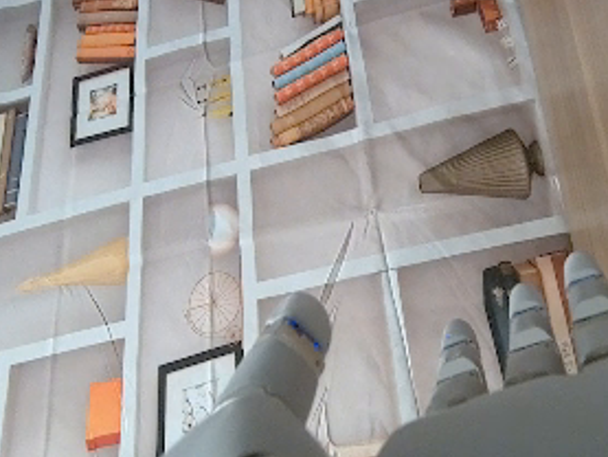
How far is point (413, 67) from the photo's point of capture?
0.561 metres

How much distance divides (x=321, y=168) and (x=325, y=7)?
20.8 centimetres

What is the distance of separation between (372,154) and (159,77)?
31.6 centimetres

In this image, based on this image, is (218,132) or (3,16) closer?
(218,132)

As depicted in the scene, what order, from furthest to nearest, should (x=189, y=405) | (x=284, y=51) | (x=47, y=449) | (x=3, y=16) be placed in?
(x=3, y=16) → (x=284, y=51) → (x=47, y=449) → (x=189, y=405)

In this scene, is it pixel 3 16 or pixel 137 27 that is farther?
pixel 3 16

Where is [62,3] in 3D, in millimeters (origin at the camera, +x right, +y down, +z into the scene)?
(-328, -294, 838)

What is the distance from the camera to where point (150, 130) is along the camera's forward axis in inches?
26.77

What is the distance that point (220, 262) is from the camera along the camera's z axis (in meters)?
0.570

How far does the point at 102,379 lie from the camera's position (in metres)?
0.575

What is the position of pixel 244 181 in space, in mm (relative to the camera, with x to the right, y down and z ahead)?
(-60, -48, 597)

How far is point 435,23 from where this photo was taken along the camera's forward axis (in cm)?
57.0

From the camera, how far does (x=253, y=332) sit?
20.56 inches

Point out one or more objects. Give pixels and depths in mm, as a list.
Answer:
- bookshelf backdrop (165, 132): 669 mm

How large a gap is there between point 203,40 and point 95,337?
1.185 feet

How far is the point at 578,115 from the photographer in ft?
1.135

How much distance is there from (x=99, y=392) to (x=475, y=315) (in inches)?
15.64

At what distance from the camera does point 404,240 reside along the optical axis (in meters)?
0.492
